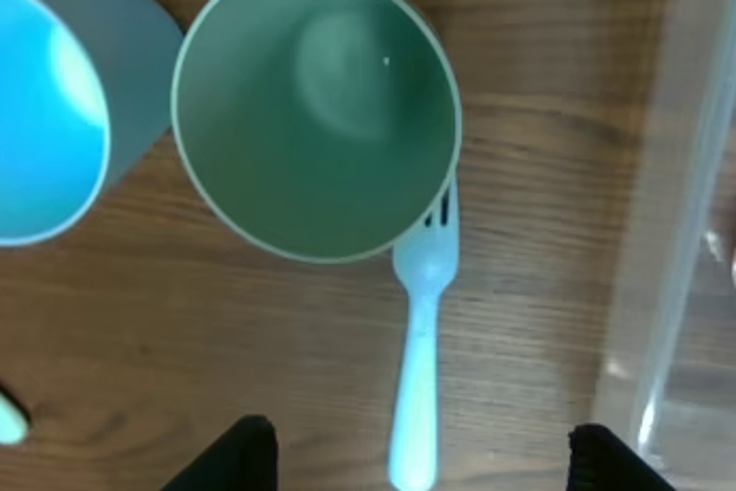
### Let me know the depth of the green cup at x=320, y=113. Roughly is fine. Reply in plain English.
256 mm, roughly.

### how far to the blue cup at x=3, y=66 from gripper tips in each direction
Roughly is fine. Reply in plain English.
Shift 145 mm to the left, 11 mm up and 161 mm forward.

### Quick one: lateral offset from the jaws to the green cup at x=320, y=113? Roughly is fine. Reply in plain English.
It comes to 40 mm to the left.

